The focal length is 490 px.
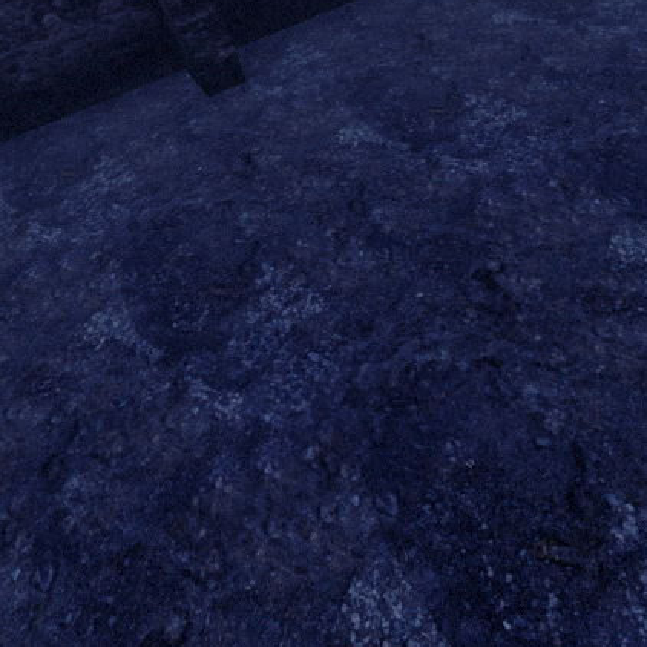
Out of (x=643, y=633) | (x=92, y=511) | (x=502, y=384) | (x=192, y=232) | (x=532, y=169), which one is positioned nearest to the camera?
(x=643, y=633)

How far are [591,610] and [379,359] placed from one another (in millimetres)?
1987

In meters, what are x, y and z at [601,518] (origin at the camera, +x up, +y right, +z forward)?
(-1.14, 1.64, 2.84)

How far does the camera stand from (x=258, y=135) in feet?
19.8

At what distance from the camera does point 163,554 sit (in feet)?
11.2

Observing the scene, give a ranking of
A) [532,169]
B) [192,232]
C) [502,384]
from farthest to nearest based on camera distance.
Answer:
[192,232]
[532,169]
[502,384]

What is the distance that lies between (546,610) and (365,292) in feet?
8.28

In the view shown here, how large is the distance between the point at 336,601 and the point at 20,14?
7.62m

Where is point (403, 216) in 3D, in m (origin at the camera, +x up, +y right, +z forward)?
(1.05, 0.80, 4.64)

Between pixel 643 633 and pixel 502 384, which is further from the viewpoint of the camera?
pixel 502 384

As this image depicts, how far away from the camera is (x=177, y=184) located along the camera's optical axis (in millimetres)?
5801

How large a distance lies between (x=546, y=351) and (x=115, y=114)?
673 centimetres

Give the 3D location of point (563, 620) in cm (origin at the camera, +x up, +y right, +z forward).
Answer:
(-156, 129, 265)

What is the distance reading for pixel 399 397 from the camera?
360 centimetres

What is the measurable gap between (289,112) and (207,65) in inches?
56.3

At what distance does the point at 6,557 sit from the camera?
3.69 metres

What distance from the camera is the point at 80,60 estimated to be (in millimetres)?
7008

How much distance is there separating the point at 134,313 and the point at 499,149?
13.1ft

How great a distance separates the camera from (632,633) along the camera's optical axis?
2537 mm

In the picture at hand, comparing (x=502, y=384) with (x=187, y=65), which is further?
(x=187, y=65)

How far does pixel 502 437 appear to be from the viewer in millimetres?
3248

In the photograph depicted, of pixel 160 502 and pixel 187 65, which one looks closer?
pixel 160 502

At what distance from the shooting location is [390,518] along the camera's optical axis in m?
3.16
